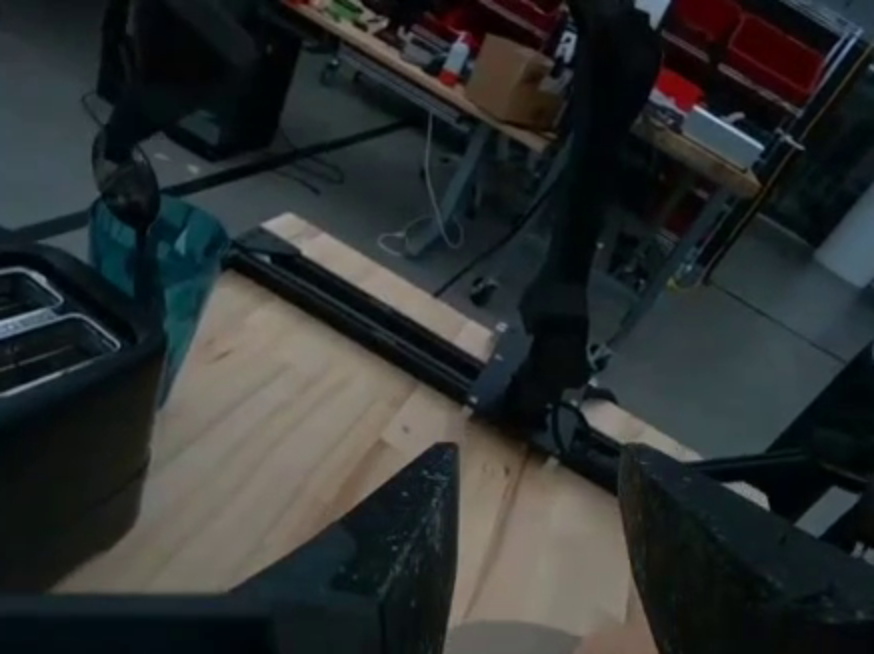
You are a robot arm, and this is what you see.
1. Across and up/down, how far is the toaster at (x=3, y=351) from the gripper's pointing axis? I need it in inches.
9.9 in left and 1.8 in down.
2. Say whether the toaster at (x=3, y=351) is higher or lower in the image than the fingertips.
Higher.
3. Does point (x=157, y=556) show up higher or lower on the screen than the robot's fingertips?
Lower.
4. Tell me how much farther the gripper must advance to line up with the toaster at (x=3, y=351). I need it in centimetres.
20.2 cm.
